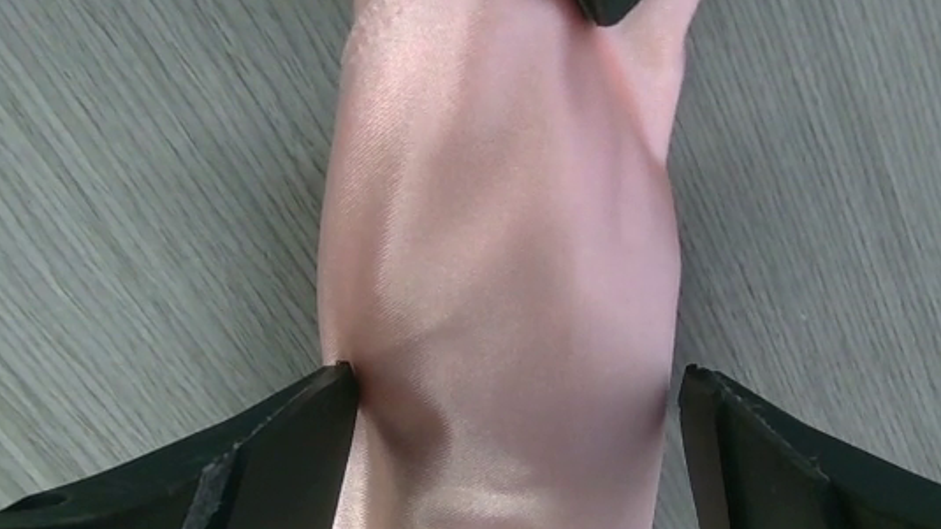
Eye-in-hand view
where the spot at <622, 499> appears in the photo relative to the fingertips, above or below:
below
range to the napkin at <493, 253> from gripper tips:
0.034 meters
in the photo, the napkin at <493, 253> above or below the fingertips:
above
